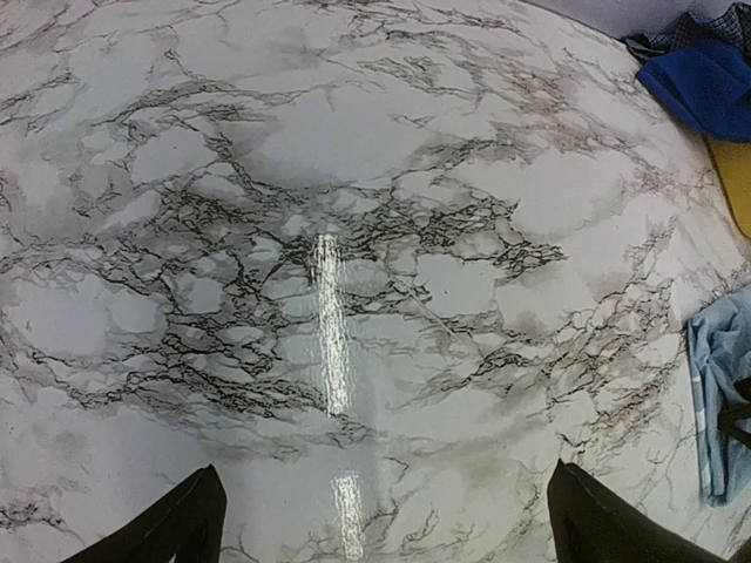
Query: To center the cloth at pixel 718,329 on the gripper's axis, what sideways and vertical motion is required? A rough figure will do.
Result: The gripper should go 0.37 m right and 0.09 m down.
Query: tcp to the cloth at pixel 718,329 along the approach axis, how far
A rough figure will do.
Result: Around 0.22 m to go.
